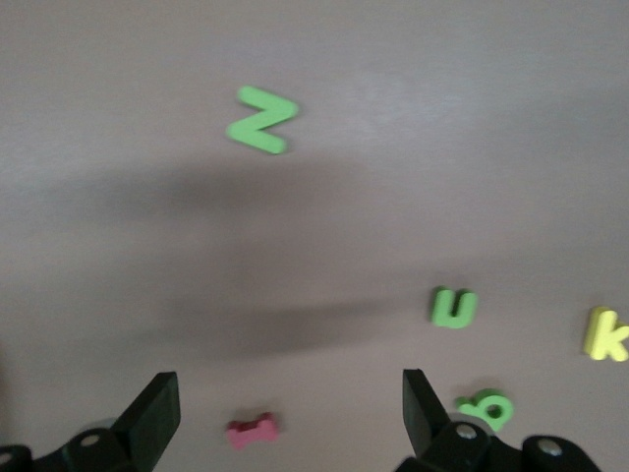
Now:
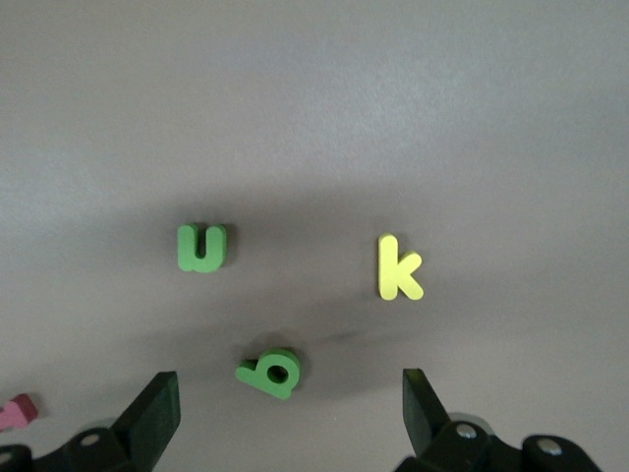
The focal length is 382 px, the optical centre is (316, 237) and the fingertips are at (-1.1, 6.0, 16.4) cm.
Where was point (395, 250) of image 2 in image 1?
[611, 322]
